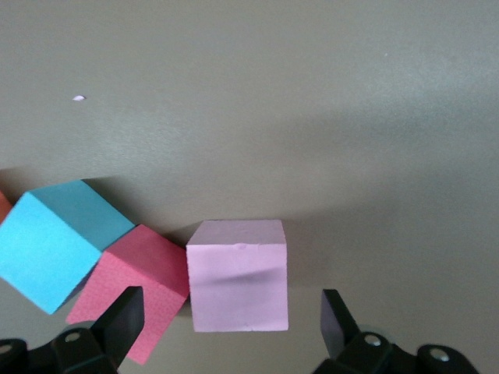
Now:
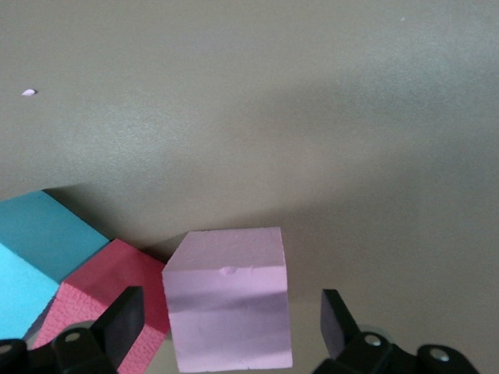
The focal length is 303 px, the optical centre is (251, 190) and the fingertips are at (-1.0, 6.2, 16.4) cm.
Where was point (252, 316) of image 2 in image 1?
[257, 285]
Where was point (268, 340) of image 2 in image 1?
[269, 306]
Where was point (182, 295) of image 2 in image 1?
[201, 265]
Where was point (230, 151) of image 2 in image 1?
[242, 155]
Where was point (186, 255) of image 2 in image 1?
[205, 235]
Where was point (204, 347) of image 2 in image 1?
[217, 311]
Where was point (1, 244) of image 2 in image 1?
[58, 217]
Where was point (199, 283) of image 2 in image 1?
[216, 255]
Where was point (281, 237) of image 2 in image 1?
[282, 226]
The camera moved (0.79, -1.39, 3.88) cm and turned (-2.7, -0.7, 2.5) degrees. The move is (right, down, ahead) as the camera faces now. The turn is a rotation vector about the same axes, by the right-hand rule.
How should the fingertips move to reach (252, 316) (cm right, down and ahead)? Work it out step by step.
In image 1: (257, 285)
Lens distortion: small
Corrected for the turn = (257, 285) rotated by (2.7, 0.7, -2.5) degrees = (264, 269)
Shift in y = 269 − 316 = -47 px
Pixels from centre = 269 − 190 = 79 px
Depth = (focal length × move down − pixels from centre × move ahead) / shift = (303 × (-1.39) − 79 × 3.88) / (-47) = (-421.17 − 306.52) / (-47) = -727.69 / (-47) = 15.5 cm
Right of the camera = (x − centre x) × depth / focal length = (252 − 251) × 15.5 / 303 = 0.1 cm
Down from the camera = (y − centre y) × depth / focal length = (316 − 190) × 15.5 / 303 = 6.4 cm
Offset = (right, down, depth) − fingertips = (0.1, 6.4, 15.5) − (-1.0, 6.2, 16.4) = (1.1, 0.2, -0.9) cm
Between the fingers? yes
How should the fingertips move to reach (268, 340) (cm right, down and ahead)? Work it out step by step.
In image 1: (269, 306)
Lens distortion: small
Corrected for the turn = (269, 306) rotated by (2.7, 0.7, -2.5) degrees = (277, 289)
Shift in y = 289 − 340 = -51 px
Pixels from centre = 289 − 190 = 99 px
Depth = (focal length × move down − pixels from centre × move ahead) / shift = (303 × (-1.39) − 99 × 3.88) / (-51) = (-421.17 − 384.12) / (-51) = -805.29 / (-51) = 15.8 cm
Right of the camera = (x − centre x) × depth / focal length = (268 − 251) × 15.8 / 303 = 0.9 cm
Down from the camera = (y − centre y) × depth / focal length = (340 − 190) × 15.8 / 303 = 7.8 cm
Offset = (right, down, depth) − fingertips = (0.9, 7.8, 15.8) − (-1.0, 6.2, 16.4) = (1.9, 1.6, -0.6) cm
Between the fingers? maybe
